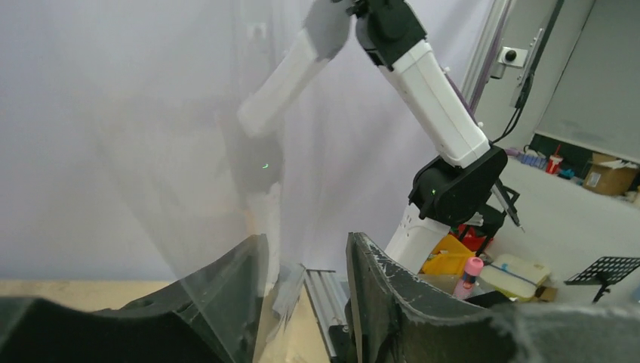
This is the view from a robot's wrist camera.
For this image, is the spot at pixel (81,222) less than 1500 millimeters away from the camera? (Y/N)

Y.

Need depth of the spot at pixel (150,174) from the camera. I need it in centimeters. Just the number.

65

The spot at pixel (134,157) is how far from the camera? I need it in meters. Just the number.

0.63

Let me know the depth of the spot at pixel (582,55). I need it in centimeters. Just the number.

261

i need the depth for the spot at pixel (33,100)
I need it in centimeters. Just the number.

55

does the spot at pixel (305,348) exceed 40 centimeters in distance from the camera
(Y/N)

Y.

